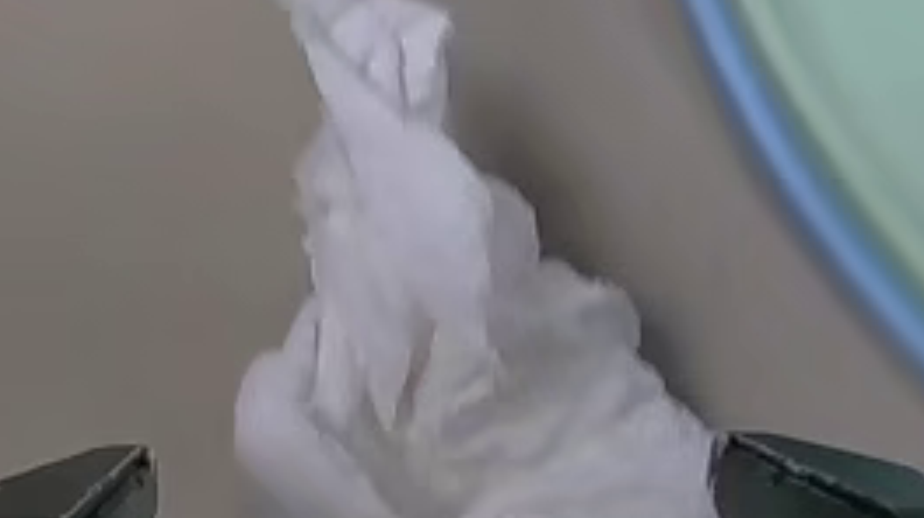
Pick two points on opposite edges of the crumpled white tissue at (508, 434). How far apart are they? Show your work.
True size ≈ 3.9 cm
Edges: (241, 478), (684, 406)
Size in the image = √((684 - 241)² + (478 - 406)²) = 449 px
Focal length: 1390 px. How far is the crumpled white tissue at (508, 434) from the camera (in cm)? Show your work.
Depth = focal length × true size / size in the image = 1390 × 3.9 / 449 = 12.1 cm
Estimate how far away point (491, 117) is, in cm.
15.0
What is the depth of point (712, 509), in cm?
11.8
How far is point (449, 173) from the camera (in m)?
0.114
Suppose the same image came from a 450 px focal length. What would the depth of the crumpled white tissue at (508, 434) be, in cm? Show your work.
Depth = focal length × true size / size in the image = 450 × 3.9 / 449 = 3.9 cm
